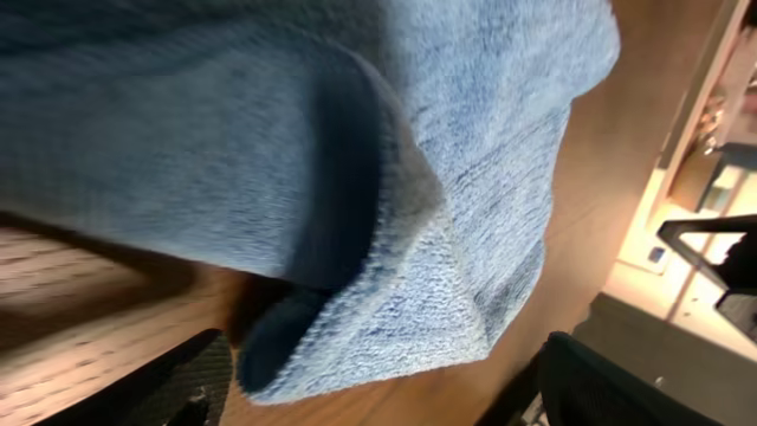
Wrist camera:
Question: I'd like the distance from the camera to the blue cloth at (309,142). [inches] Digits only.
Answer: 3.9

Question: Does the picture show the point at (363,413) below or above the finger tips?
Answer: below

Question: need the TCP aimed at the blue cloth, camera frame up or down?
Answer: up

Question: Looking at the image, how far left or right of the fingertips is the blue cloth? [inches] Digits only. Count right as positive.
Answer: -0.7

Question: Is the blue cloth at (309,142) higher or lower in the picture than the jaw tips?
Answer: higher

